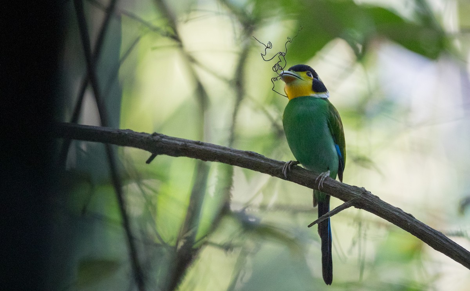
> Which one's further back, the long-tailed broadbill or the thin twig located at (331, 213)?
Of the long-tailed broadbill and the thin twig located at (331, 213), the camera is farther from the long-tailed broadbill.
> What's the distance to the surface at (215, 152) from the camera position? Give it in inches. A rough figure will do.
Relative to the camera, the surface at (215, 152) sits at a depth of 23 inches.
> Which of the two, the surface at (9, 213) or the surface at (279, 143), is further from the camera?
From the camera's viewpoint, the farther of the surface at (9, 213) and the surface at (279, 143) is the surface at (279, 143).
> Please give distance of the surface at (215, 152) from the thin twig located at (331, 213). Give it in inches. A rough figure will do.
The real-world distance between the surface at (215, 152) and the thin twig located at (331, 213) is approximately 5 inches.
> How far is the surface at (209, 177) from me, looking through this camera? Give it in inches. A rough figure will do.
The distance from the camera to the surface at (209, 177) is 26 inches.
